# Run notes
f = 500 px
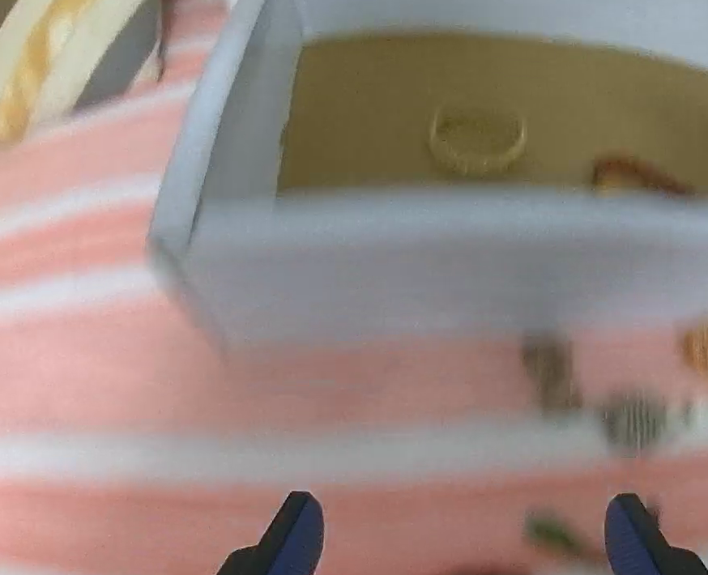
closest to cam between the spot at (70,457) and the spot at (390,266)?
spot at (390,266)
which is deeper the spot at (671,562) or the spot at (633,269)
spot at (633,269)
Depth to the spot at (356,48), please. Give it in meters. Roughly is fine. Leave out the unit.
0.40
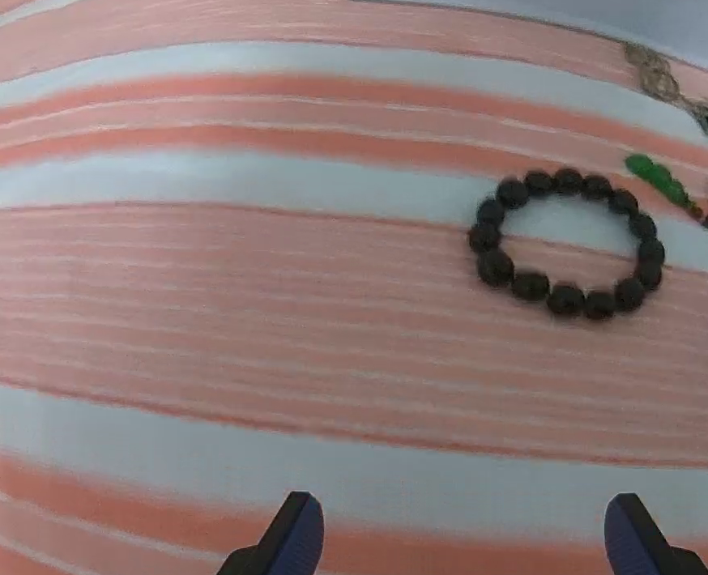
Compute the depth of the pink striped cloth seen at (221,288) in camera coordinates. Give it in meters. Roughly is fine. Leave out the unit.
0.18
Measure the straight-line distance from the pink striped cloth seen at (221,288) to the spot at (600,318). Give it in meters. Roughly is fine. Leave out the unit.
0.14
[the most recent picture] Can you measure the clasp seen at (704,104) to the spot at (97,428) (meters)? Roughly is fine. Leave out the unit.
0.31
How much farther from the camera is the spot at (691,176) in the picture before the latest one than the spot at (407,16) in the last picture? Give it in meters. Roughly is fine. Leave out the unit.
0.07
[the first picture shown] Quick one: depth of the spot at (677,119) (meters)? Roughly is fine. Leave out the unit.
0.34
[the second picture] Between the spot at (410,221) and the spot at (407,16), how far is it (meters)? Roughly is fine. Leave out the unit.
0.14
